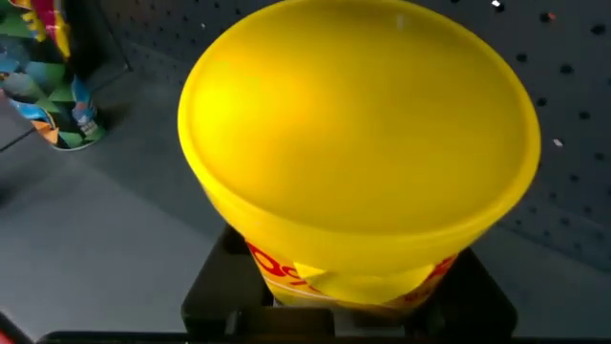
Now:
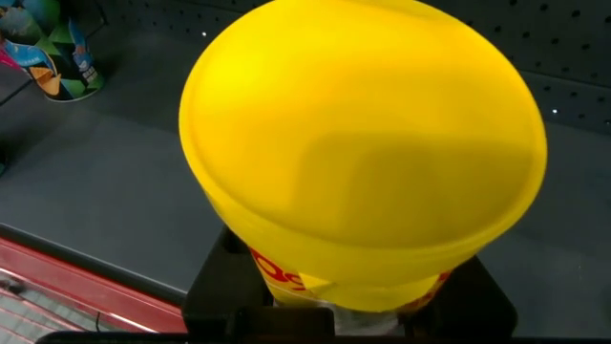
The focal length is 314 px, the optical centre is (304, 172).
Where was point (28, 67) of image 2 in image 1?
[30, 120]
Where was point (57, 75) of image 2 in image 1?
[55, 129]
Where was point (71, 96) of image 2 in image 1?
[68, 146]
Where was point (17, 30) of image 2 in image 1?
[18, 91]
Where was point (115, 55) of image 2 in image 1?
[124, 105]
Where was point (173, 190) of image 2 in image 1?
[124, 267]
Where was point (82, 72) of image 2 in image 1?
[80, 126]
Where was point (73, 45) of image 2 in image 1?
[73, 102]
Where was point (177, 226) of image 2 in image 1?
[113, 312]
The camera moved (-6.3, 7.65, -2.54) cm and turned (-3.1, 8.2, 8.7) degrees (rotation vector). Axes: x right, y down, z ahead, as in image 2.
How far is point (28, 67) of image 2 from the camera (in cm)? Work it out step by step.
In image 1: (30, 120)
Lens distortion: small
Corrected for the turn = (30, 120) rotated by (3.1, -8.2, -8.7) degrees = (-71, 146)
Disparity in x = -71 - 28 = -99 px
Pixels from centre = -71 - 304 = -375 px
Depth = (focal length · move right - pixels from centre · move ahead) / disparity = (314 · (-6.3) - (-375) · (-2.54)) / (-99) = (-1978.2 - 952.5) / (-99) = -2930.7 / (-99) = 29.6 cm
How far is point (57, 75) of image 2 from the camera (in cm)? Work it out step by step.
In image 1: (55, 129)
Lens distortion: small
Corrected for the turn = (55, 129) rotated by (3.1, -8.2, -8.7) degrees = (-36, 152)
Disparity in x = -36 - 57 = -93 px
Pixels from centre = -36 - 304 = -340 px
Depth = (focal length · move right - pixels from centre · move ahead) / disparity = (314 · (-6.3) - (-340) · (-2.54)) / (-93) = (-1978.2 - 863.6) / (-93) = -2841.8 / (-93) = 30.6 cm
